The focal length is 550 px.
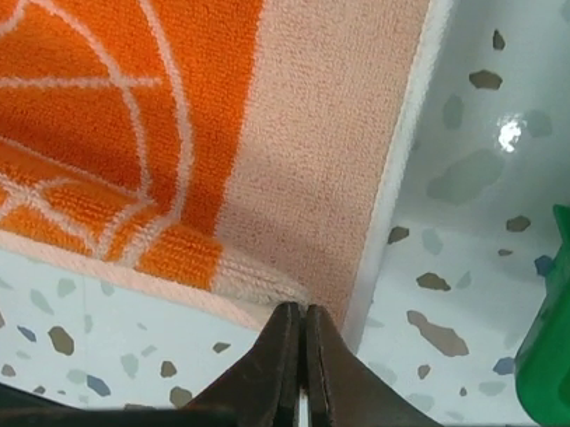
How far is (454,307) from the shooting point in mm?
218

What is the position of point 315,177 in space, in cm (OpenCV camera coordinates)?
(1.0, -1.1, 17.6)

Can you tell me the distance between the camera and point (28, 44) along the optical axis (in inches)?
7.43

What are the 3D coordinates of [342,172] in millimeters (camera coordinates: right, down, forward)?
(18, -13, 174)

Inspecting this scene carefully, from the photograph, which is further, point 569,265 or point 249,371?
point 569,265

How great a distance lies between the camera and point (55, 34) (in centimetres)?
18.6

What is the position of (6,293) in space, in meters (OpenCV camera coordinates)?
(-0.142, 0.041, 0.284)

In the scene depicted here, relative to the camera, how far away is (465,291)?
213 mm

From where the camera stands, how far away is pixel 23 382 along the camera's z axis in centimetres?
31.4

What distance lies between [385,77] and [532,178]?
0.068 meters

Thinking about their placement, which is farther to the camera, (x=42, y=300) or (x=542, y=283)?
(x=42, y=300)

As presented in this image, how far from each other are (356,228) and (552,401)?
7.7 cm

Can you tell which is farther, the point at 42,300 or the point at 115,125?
the point at 42,300

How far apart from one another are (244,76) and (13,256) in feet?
0.544

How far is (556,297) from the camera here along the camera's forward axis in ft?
0.466

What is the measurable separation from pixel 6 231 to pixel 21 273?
0.121 metres

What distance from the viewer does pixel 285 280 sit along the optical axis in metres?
0.154

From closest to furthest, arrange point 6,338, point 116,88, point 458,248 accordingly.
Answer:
point 116,88 < point 458,248 < point 6,338

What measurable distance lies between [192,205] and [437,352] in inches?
4.79

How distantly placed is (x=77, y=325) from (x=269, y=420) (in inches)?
9.26

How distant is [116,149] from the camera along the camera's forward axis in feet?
0.622

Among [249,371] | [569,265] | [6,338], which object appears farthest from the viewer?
[6,338]

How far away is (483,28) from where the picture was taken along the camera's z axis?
173 mm
